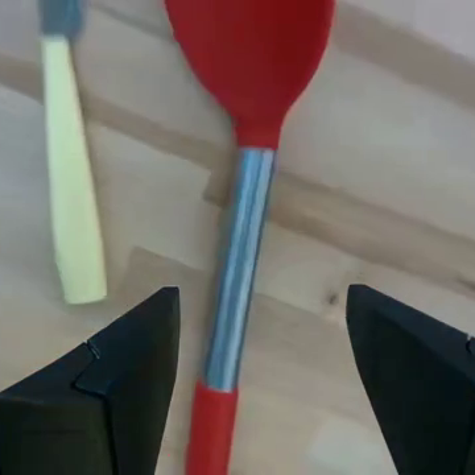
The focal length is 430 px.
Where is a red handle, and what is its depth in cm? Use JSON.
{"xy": [214, 403], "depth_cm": 19.2}
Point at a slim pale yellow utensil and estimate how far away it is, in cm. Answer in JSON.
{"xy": [77, 224], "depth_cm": 18.8}
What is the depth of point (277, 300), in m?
0.20
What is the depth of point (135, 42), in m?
0.18
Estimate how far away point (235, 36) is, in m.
0.16
